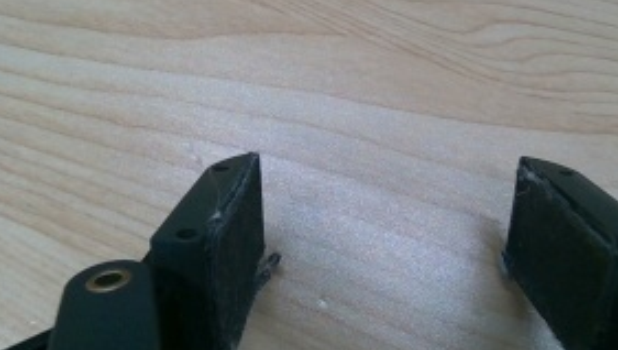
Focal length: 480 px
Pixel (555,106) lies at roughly 0.13 m from the camera.
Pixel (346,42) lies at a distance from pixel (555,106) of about 0.06 m.
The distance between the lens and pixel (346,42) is 0.14 m.
